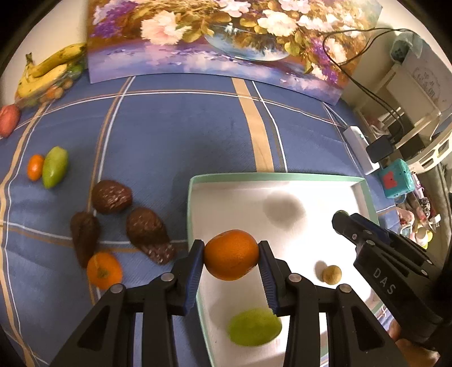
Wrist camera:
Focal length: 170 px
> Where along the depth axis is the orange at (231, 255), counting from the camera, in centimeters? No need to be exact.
10
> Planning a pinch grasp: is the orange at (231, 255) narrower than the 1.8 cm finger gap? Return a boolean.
False
